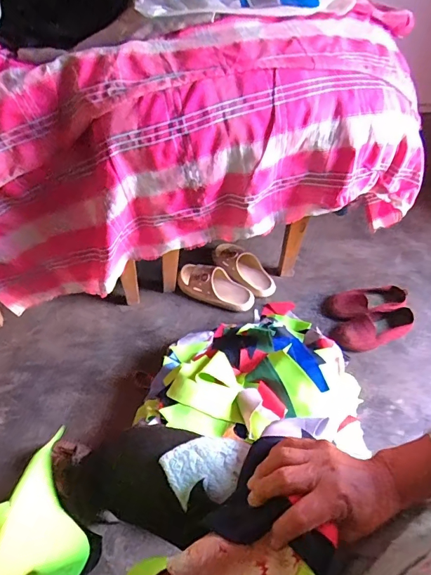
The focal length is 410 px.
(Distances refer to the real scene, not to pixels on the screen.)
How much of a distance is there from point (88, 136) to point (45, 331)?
1.756 feet

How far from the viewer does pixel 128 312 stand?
3.505 feet

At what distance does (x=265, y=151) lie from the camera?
28.52 inches

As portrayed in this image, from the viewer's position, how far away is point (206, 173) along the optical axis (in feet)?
2.35

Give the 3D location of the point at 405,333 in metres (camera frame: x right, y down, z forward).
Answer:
(0.492, 0.119, 1.053)

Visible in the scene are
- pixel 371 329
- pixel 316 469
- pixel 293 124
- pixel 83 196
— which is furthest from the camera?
pixel 371 329

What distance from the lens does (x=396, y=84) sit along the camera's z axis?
78.8 cm

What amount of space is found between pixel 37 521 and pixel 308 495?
0.25 meters

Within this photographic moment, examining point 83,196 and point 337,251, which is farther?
point 337,251

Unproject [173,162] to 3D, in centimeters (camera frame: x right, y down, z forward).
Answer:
(-7.2, -21.5, 69.5)

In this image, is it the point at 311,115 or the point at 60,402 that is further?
the point at 60,402

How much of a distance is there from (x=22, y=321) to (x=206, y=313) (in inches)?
18.61

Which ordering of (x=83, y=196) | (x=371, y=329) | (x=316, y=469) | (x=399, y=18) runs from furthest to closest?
(x=371, y=329) > (x=399, y=18) > (x=83, y=196) > (x=316, y=469)

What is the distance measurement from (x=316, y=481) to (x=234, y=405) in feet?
1.50

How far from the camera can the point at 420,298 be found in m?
1.17

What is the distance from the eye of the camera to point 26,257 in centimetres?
86.0

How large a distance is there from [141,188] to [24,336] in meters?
0.54

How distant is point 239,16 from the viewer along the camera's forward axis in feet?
2.32

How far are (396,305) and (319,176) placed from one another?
50.5 cm

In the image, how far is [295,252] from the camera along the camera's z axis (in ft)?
4.17

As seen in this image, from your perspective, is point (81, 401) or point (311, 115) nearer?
point (311, 115)

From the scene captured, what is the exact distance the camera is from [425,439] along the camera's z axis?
399mm

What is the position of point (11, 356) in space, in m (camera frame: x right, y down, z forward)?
(-0.490, 0.165, 0.976)
